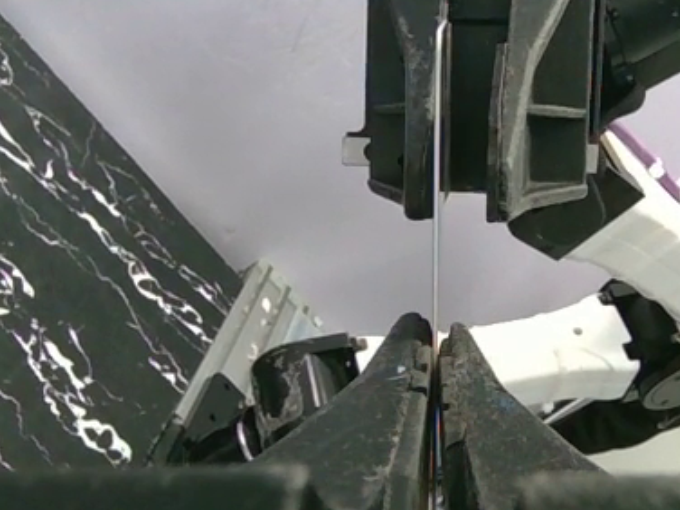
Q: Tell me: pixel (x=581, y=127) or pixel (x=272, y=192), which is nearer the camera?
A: pixel (x=581, y=127)
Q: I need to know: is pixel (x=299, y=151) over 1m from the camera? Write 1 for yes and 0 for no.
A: 0
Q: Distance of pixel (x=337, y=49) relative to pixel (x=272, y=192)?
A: about 0.155m
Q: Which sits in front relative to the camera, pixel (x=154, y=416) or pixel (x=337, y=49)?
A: pixel (x=154, y=416)
